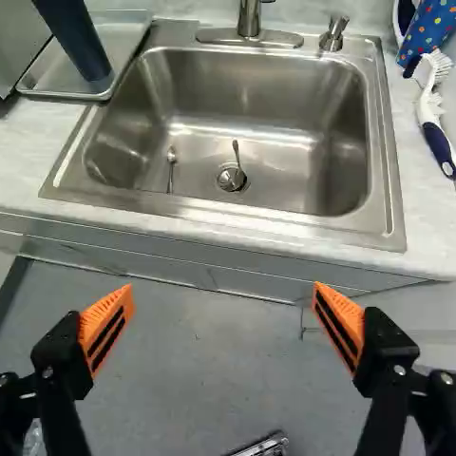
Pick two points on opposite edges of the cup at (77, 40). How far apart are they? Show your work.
True size ~ 7.7 cm
Edge pixels: (64, 49), (95, 29)
Size in the image = sqrt((95 - 64)**2 + (49 - 29)**2) = 37 px
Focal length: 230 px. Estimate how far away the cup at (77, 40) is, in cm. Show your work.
Depth = focal length * true size / size in the image = 230 * 7.7 / 37 = 47.9 cm
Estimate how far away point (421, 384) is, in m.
0.102
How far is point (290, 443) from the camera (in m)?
0.982
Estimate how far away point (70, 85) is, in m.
0.526
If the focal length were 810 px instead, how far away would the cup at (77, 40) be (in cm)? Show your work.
Depth = focal length * true size / size in the image = 810 * 7.7 / 37 = 168.6 cm
